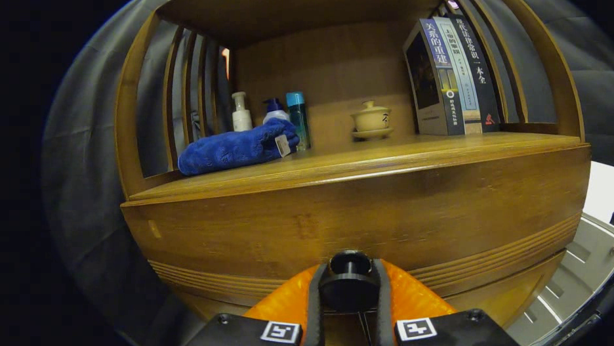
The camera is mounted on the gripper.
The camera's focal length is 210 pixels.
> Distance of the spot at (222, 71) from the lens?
~49.2 cm
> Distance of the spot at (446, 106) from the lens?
~25.9 cm
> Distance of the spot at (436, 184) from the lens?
~11.4 cm
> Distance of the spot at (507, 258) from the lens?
~10.3 cm
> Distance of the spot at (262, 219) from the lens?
~14.6 cm
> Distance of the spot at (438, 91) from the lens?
~26.8 cm
